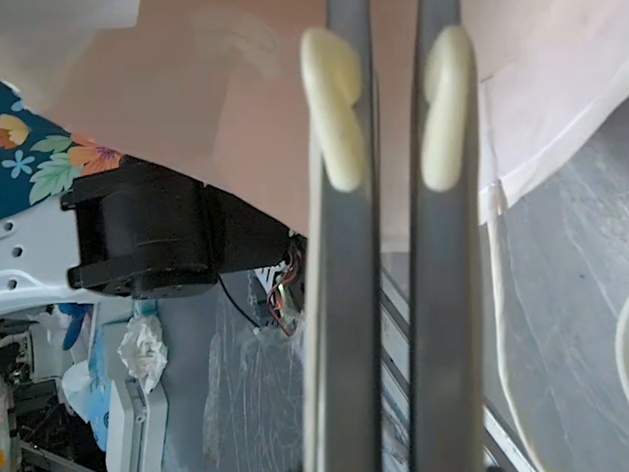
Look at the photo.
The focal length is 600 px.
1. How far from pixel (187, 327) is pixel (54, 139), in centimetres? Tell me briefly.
The straight-line distance between pixel (54, 139) and pixel (187, 327) is 25.7cm.
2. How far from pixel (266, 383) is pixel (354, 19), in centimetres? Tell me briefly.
The straight-line distance between pixel (354, 19) and pixel (266, 383) is 49.2cm.
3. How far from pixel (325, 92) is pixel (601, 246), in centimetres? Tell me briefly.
The straight-line distance between pixel (601, 246) and pixel (325, 92) is 20.5cm.
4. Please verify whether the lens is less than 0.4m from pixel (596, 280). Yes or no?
Yes
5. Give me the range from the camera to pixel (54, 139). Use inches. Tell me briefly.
From where the picture was taken, pixel (54, 139) is about 28.6in away.
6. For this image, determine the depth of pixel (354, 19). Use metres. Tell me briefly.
In this image, the depth of pixel (354, 19) is roughly 0.089m.
